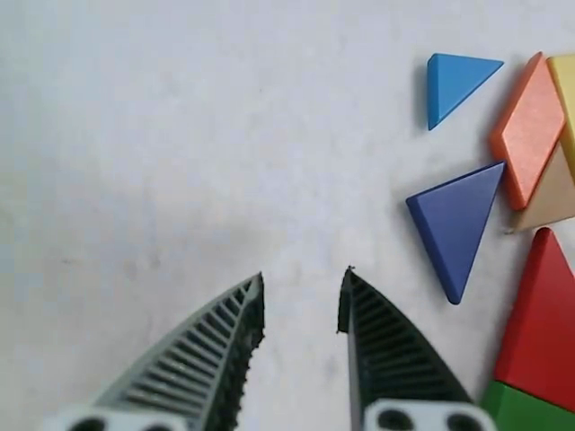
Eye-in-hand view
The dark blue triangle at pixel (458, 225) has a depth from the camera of 0.166 m.
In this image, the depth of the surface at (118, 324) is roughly 0.153 m.
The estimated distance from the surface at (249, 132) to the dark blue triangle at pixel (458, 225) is 0.094 m.
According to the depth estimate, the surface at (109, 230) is 0.158 m from the camera.
